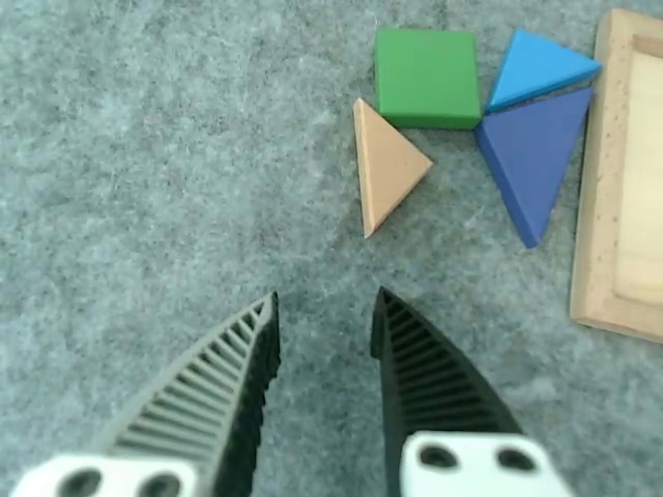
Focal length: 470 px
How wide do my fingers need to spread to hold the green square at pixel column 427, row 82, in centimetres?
It measures about 3.5 centimetres.
